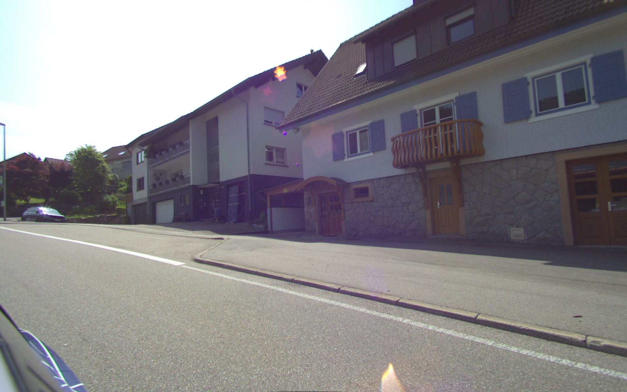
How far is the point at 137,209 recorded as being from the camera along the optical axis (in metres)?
35.2

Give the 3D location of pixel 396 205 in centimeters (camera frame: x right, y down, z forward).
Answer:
(345, 42, 1273)

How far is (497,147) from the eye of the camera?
1024 cm

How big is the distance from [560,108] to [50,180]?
165 feet

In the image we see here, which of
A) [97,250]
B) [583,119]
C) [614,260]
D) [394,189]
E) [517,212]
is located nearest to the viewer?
[614,260]

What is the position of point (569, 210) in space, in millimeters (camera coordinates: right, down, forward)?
(7161, 414, 8943)

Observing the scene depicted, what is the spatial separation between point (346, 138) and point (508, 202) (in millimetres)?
7014

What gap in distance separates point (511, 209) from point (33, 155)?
50.8m

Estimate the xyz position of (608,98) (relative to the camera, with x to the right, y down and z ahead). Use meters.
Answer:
(7.73, -2.41, 8.39)

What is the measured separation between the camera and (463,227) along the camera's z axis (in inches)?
431

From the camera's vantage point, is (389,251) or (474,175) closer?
(389,251)

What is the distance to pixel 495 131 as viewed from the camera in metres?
10.3

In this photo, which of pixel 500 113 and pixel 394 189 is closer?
pixel 500 113

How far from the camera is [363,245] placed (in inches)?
448

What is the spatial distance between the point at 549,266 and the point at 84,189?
2051 inches

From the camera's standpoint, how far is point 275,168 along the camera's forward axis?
23.0 m

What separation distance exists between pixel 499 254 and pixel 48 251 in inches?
528

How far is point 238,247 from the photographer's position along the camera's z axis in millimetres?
10317

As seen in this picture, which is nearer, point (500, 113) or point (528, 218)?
point (528, 218)

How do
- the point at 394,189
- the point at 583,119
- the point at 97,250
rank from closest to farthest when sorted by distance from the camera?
1. the point at 583,119
2. the point at 97,250
3. the point at 394,189

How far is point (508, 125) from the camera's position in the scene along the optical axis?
10038 millimetres

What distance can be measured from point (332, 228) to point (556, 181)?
8.72 m

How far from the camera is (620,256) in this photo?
7432 mm
